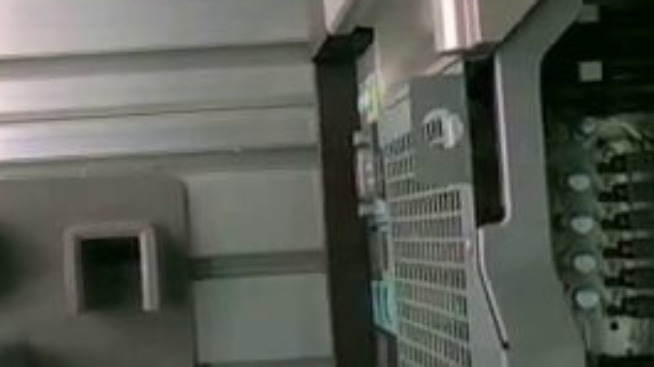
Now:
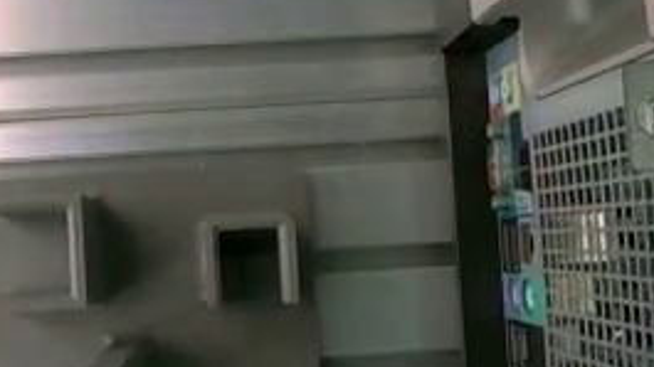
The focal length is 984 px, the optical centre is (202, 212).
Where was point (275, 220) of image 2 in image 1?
[136, 228]
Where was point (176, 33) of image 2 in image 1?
[54, 42]
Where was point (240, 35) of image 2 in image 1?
[118, 44]
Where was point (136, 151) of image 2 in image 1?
[15, 159]
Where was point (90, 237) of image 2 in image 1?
out of view
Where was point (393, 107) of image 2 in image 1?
[269, 115]
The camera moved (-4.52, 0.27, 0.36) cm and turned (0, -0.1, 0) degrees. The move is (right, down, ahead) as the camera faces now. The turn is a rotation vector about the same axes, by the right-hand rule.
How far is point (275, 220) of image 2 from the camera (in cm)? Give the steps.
Same point in image 1: (136, 228)
Lens distortion: small
Corrected for the turn = (136, 228) rotated by (0, 0.1, 0) degrees = (138, 228)
Shift in x = 138 - 275 = -137 px
Pixels from centre = 138 - 202 = -64 px
Depth = (focal length × move right - pixels from centre × move ahead) / shift = (984 × (-4.52) - (-64) × 0.36) / (-137) = (-4447.68 - (-23.04)) / (-137) = -4424.64 / (-137) = 32.3 cm
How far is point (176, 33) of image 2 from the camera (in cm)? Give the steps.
Same point in image 1: (54, 42)
Lens distortion: small
Corrected for the turn = (54, 42) rotated by (0, 0.1, 0) degrees = (56, 42)
Shift in x = 56 - 176 = -120 px
Pixels from centre = 56 - 202 = -146 px
Depth = (focal length × move right - pixels from centre × move ahead) / shift = (984 × (-4.52) - (-146) × 0.36) / (-120) = (-4447.68 - (-52.56)) / (-120) = -4395.12 / (-120) = 36.6 cm
